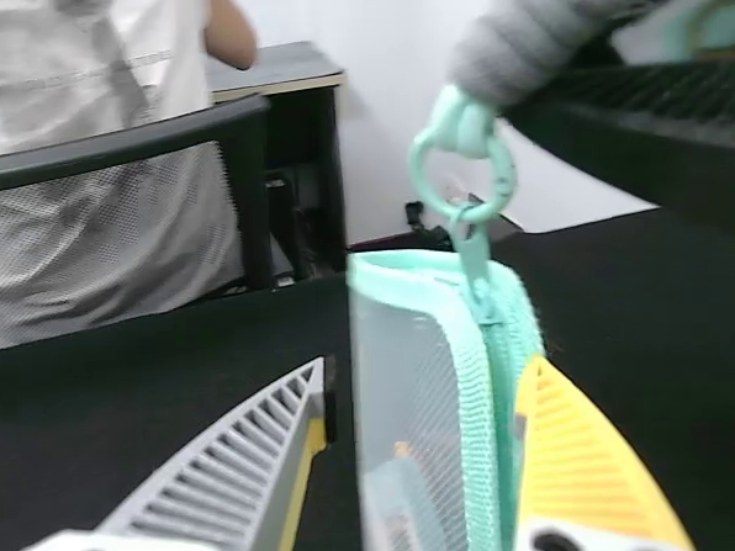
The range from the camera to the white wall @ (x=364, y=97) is 158.9 cm.
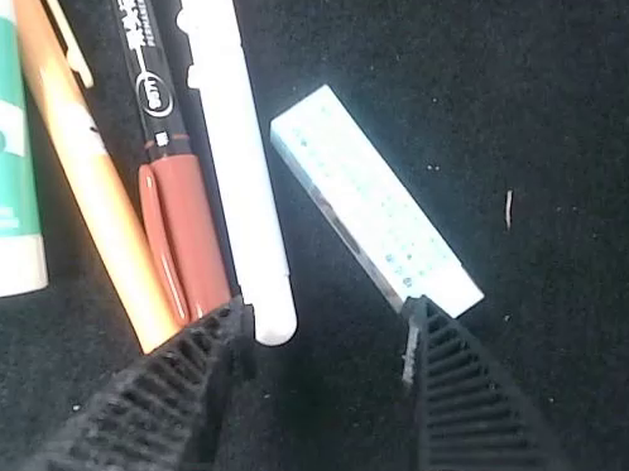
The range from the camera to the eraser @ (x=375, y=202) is 14.3 cm.
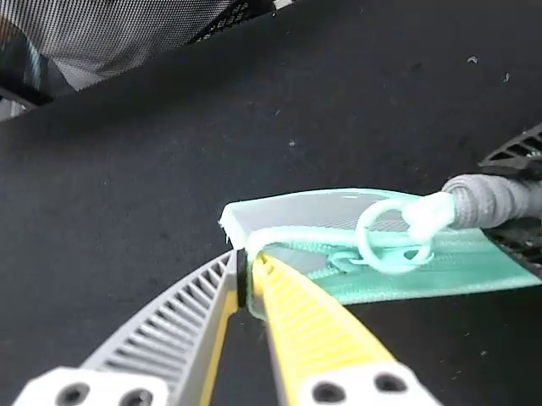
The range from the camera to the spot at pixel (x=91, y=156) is 49.9 cm.
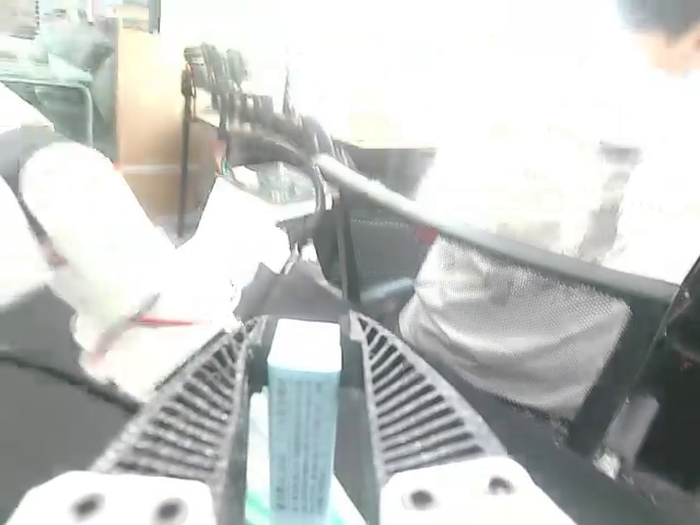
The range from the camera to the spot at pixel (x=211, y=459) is 8.6 cm.
